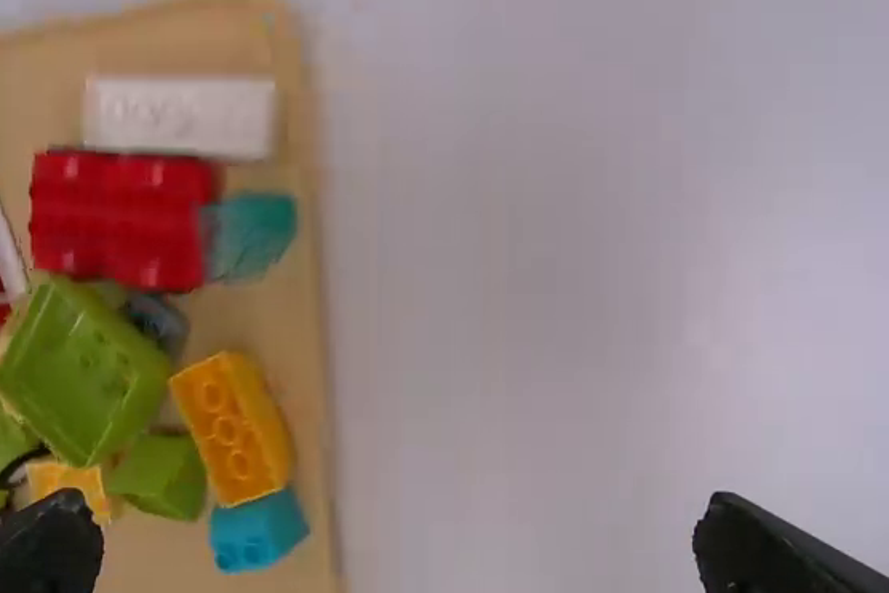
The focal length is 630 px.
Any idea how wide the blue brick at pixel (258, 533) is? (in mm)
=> about 27 millimetres
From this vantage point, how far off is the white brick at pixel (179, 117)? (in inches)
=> about 10.7 inches
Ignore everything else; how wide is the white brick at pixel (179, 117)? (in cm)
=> about 3.3 centimetres
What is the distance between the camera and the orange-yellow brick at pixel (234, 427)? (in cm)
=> about 27.0 centimetres
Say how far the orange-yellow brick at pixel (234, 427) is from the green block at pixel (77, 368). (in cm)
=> about 8.0 centimetres
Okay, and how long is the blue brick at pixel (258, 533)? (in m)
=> about 0.043 metres
